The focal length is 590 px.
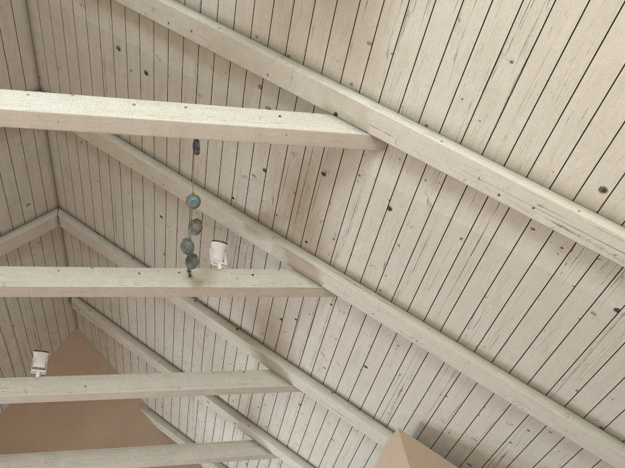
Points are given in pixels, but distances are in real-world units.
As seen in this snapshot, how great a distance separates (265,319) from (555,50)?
4.75 feet

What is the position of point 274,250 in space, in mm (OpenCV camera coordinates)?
(-132, 58, 2079)

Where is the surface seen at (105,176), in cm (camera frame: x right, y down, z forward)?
(-86, -24, 251)

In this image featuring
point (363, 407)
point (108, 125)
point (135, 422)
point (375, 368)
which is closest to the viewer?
point (108, 125)

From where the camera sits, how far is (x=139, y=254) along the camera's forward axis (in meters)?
2.66

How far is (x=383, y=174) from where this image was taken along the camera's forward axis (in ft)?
5.68

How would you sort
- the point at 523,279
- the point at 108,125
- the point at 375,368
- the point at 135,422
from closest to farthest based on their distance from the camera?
1. the point at 108,125
2. the point at 523,279
3. the point at 375,368
4. the point at 135,422

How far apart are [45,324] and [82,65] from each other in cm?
157

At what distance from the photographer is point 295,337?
2.32 m

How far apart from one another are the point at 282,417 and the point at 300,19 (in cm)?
174

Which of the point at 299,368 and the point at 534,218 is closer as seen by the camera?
the point at 534,218

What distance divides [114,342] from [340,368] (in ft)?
5.19

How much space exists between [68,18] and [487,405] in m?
1.95

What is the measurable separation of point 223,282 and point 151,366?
144cm

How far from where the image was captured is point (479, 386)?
1.90m

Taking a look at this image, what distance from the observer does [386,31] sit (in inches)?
60.5

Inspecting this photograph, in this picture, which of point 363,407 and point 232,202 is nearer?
point 232,202

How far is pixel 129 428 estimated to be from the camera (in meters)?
3.38

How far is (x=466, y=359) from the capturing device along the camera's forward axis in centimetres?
183

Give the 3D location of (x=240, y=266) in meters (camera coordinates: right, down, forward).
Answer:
(-0.28, 0.13, 2.30)

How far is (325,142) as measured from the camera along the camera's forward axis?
1640 millimetres

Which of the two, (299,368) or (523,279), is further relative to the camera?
(299,368)

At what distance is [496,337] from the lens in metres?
1.77
